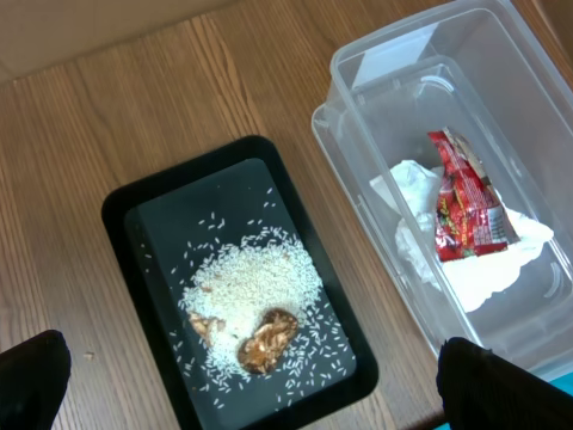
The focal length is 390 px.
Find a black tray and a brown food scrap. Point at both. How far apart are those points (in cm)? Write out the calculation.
Black tray: pixel (226, 183), depth ≈ 42.3 cm
Brown food scrap: pixel (263, 348), depth ≈ 38.0 cm
Gap across the image ≈ 17.0 cm
Depth gap = 42.3 - 38.0 = 4.3 cm
Straight-line distance = √(gap across the image² + depth gap²) = √(17.0² + 4.3²) = 17.5 cm
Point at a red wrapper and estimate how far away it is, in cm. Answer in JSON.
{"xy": [473, 227], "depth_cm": 35.9}
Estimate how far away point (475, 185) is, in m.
0.363
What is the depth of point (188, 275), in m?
0.403
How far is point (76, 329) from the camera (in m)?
0.391
